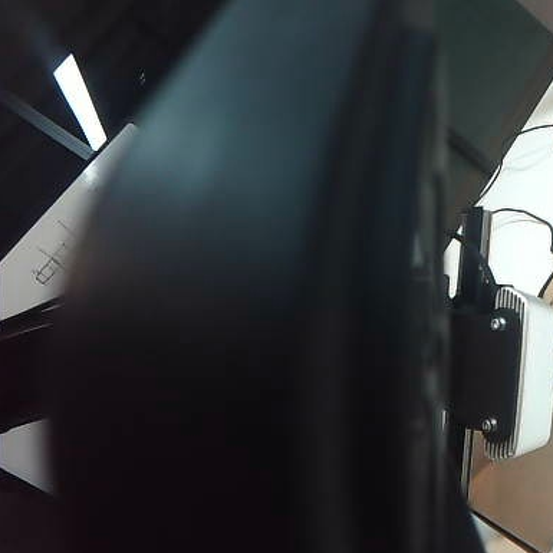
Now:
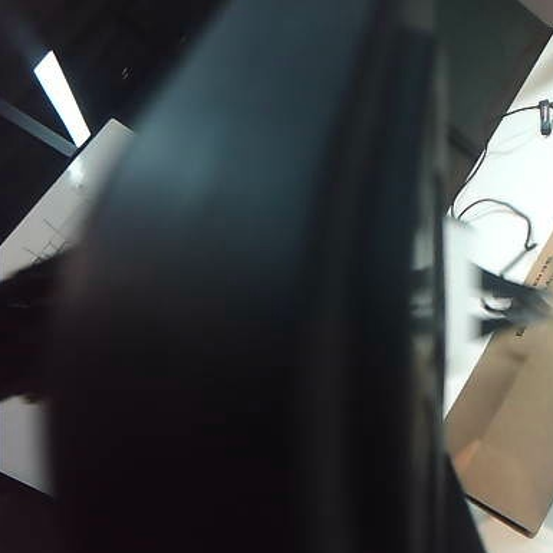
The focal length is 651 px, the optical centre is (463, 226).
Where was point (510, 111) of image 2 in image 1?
[526, 128]
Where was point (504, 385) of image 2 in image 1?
hidden
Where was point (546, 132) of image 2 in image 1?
out of view
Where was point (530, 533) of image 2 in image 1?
out of view
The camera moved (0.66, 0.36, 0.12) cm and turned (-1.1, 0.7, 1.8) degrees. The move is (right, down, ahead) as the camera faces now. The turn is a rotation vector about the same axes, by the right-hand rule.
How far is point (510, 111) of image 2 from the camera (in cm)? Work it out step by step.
Match in image 1: (526, 128)
Lens distortion: small
With the camera's turn undone = (526, 128) rotated by (1.1, -0.7, -1.8) degrees = (515, 113)
Parallax in x = 515 - 510 = 5 px, too small to triangulate
Depth by eye ≈ 111.0 cm
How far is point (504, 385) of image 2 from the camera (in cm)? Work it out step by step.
Match in image 1: hidden, so can't triangulate
Depth by eye ≈ 42.4 cm
